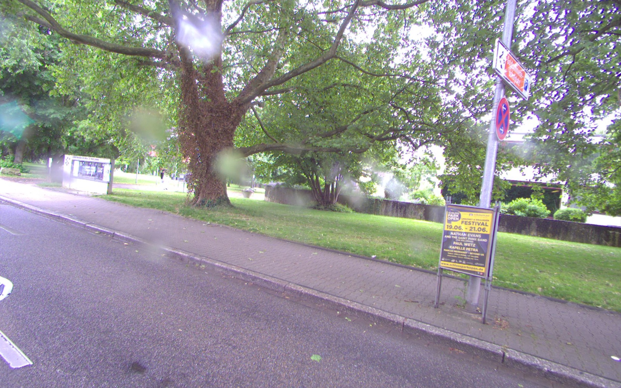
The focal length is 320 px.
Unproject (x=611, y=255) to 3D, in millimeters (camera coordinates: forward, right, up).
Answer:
(13179, 12377, -2099)

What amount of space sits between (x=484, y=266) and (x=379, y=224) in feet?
42.0

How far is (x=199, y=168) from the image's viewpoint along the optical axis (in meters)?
12.8

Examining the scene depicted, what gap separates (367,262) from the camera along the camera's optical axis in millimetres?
7367

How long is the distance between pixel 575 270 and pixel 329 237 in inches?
272

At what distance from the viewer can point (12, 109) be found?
25.1 m

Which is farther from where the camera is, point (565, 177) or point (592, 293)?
point (565, 177)

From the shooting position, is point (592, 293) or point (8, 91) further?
point (8, 91)

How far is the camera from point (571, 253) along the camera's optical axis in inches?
489

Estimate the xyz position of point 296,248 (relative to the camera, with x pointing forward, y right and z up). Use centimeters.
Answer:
(826, -39, -113)

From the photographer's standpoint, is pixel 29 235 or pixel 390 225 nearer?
pixel 29 235

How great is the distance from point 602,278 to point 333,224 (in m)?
8.93

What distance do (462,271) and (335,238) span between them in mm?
5135

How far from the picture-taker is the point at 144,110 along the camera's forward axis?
783 inches

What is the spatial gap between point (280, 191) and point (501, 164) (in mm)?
19949

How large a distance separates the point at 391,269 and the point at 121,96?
17193 millimetres

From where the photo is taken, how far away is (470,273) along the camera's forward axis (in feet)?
14.6

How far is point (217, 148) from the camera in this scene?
13231 mm

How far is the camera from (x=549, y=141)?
5.99 metres

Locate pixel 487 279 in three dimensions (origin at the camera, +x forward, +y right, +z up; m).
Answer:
(4.32, 2.38, -1.01)

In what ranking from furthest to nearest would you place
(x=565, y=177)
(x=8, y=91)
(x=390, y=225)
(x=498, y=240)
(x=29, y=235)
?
(x=8, y=91)
(x=390, y=225)
(x=565, y=177)
(x=29, y=235)
(x=498, y=240)

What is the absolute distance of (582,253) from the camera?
1273 cm

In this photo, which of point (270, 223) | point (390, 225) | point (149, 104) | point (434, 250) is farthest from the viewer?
point (149, 104)
